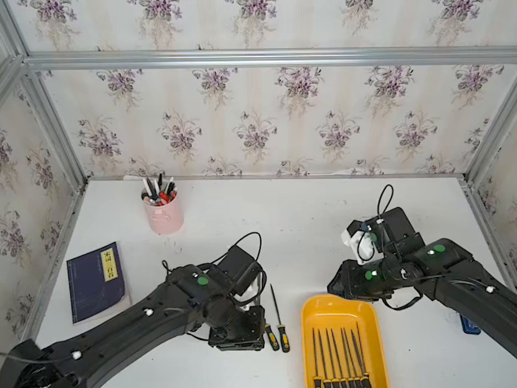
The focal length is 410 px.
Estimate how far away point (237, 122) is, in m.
1.134
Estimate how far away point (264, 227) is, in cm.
112.5
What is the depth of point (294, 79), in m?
1.044
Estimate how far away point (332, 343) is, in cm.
90.2
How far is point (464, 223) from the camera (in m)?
1.146
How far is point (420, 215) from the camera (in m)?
1.149
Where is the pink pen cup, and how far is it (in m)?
(167, 218), 1.038 m
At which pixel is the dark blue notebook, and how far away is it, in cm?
(95, 276), 100.2 cm
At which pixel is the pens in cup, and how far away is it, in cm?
(157, 193), 106.3 cm
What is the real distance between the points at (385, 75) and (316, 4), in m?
0.255
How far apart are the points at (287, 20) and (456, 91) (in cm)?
48.3
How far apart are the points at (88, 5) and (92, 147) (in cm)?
40.8
